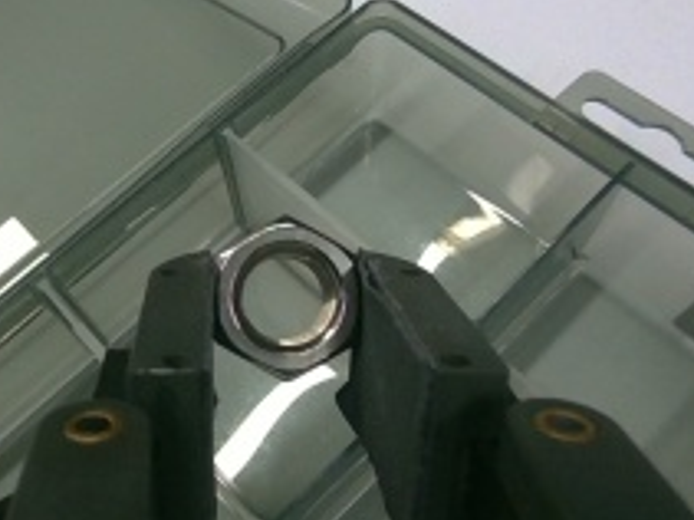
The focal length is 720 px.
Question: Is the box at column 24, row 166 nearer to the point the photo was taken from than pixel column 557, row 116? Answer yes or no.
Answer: no

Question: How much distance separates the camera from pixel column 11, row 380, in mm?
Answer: 163

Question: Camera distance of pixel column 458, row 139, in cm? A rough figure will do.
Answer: 18

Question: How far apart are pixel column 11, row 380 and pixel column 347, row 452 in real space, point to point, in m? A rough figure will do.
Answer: 0.08

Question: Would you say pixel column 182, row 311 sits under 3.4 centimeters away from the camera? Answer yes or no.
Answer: no

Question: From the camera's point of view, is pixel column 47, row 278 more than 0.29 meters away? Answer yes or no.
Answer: no

